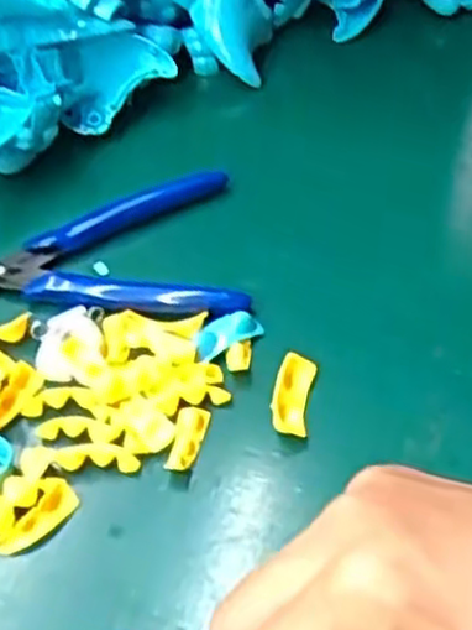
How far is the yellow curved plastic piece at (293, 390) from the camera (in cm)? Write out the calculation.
Edge pixels: (298, 353), (285, 436)
Actual span ≈ 3.1 cm
Apparent span = √((298 − 285)² + (436 − 353)²) = 84 px
Focal length ≈ 900 px
Distance = focal length × actual span / apparent span = 900 × 3.1 / 84 = 33.2 cm
